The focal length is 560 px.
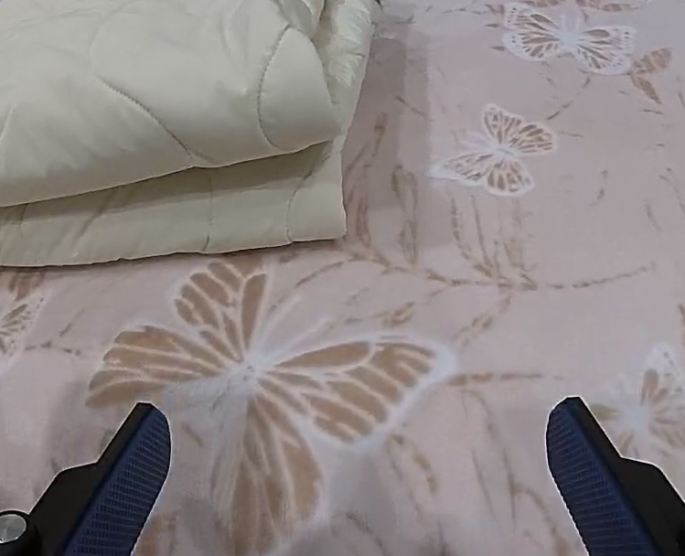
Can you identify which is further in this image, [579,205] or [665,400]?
[579,205]

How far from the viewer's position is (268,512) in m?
0.206

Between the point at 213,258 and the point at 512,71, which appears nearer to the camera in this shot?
the point at 213,258

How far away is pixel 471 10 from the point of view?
41.4 centimetres

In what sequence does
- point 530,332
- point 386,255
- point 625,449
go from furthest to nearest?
point 386,255, point 530,332, point 625,449

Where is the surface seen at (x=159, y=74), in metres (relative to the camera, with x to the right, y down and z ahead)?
(-0.074, -0.081, 0.210)

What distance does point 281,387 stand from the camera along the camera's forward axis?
234 millimetres

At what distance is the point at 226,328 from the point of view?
0.833 feet

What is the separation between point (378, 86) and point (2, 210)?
0.790 ft

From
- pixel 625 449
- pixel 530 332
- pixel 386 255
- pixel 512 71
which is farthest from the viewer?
pixel 512 71

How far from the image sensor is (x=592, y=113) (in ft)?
1.068

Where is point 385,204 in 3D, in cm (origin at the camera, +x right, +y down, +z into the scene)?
(2.2, -3.8, 29.2)

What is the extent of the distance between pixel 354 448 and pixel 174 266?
129 mm

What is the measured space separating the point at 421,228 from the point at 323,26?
122 mm

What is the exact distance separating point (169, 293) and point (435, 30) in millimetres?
280

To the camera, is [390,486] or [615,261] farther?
[615,261]

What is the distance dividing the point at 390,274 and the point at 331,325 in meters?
0.039

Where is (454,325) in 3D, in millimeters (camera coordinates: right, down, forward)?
(49, 21, 246)

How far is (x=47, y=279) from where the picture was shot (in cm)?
28.0

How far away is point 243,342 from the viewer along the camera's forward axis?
0.249 metres

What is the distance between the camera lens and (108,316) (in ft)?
0.855

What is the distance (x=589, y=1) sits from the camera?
420 millimetres

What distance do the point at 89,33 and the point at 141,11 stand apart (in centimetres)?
2.7
